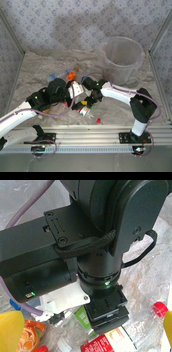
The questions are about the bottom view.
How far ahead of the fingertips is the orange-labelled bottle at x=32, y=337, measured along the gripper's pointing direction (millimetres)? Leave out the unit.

130

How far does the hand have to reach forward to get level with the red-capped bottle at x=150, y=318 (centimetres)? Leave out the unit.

17.2

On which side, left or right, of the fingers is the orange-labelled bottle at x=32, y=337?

left

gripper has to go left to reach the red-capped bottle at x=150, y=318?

no

